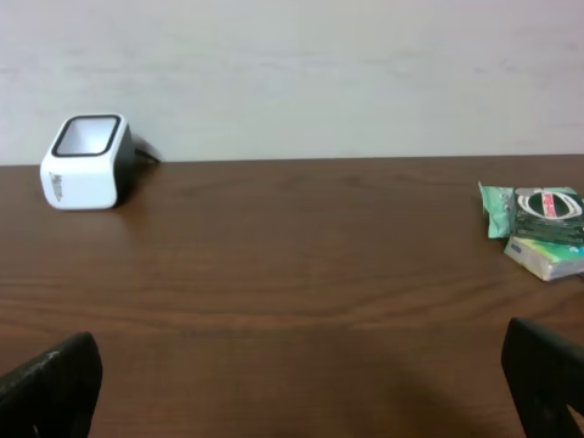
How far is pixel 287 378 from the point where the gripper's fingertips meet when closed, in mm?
205

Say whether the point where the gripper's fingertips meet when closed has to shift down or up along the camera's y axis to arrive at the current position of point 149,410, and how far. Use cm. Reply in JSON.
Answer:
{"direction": "down", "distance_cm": 9.4}

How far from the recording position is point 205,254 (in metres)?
0.412

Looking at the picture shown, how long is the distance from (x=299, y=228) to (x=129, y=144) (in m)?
0.275

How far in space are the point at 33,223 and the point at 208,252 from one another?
23.0cm

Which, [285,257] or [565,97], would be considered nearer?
[285,257]

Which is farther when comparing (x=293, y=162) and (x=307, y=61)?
(x=293, y=162)

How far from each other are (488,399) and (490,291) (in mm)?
118

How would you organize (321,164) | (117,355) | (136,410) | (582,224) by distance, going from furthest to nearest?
(321,164) > (582,224) > (117,355) > (136,410)

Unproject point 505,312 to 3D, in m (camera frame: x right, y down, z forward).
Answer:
(0.182, 0.079, 0.335)

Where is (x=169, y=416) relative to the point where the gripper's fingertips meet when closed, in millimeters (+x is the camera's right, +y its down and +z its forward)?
(-80, 96, 164)

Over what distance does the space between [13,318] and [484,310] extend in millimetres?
404

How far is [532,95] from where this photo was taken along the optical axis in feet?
1.898

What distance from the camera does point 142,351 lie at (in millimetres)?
305

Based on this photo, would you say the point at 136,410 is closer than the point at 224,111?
Yes

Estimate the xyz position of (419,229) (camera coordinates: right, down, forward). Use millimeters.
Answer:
(144, 12, 448)

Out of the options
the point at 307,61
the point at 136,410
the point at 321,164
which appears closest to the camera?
the point at 136,410

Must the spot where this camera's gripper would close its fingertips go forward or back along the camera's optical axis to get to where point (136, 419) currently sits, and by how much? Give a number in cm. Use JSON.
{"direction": "forward", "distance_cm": 16.3}

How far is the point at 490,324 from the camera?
32.3 centimetres

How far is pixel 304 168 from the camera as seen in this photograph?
594 millimetres

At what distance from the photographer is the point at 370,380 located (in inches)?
11.07

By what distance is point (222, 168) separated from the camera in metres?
0.598

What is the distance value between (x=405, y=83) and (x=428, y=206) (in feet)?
0.636

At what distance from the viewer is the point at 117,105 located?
574 mm

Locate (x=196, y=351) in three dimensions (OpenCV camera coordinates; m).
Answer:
(-0.074, 0.102, 0.304)

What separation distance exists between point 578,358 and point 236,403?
0.237m

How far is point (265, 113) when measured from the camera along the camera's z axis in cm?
58.4
